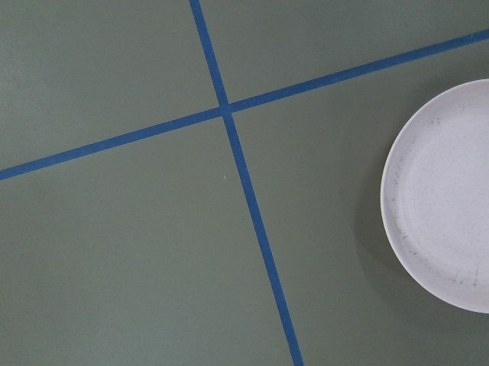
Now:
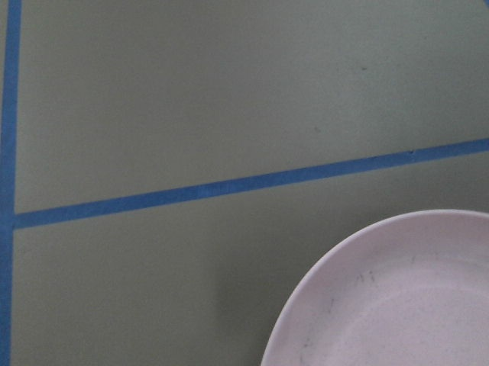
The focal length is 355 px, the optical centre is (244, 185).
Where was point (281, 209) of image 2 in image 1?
[384, 84]
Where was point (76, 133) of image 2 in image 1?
[250, 46]
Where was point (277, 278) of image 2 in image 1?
[383, 126]
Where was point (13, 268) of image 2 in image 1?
[238, 134]
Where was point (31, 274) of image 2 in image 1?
[248, 135]
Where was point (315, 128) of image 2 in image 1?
[405, 24]
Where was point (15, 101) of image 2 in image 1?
[204, 28]
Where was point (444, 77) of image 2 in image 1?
out of view
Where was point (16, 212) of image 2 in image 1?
[230, 102]
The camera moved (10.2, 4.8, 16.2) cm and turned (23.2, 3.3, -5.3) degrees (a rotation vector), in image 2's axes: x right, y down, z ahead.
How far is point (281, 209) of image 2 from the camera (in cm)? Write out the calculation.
Same point in image 1: (384, 84)
Lens distortion: small
Corrected for the turn = (384, 84) rotated by (-23.2, -3.3, 5.3) degrees = (359, 243)
Parallax in x = 359 - 281 = 78 px
Pixels from centre = 359 - 244 = 115 px
Depth = (focal length · move right - pixels from centre · move ahead) / parallax = (355 · 10.2 - 115 · 16.2) / 78 = (3621 - 1863) / 78 = 1758 / 78 = 22.5 cm
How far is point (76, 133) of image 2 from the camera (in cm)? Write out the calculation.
Same point in image 1: (250, 46)
Lens distortion: small
Corrected for the turn = (250, 46) rotated by (-23.2, -3.3, 5.3) degrees = (235, 196)
Parallax in x = 235 - 76 = 159 px
Pixels from centre = 235 - 244 = -9 px
Depth = (focal length · move right - pixels from centre · move ahead) / parallax = (355 · 10.2 - (-9) · 16.2) / 159 = (3621 - (-145.8)) / 159 = 3766.8 / 159 = 23.7 cm
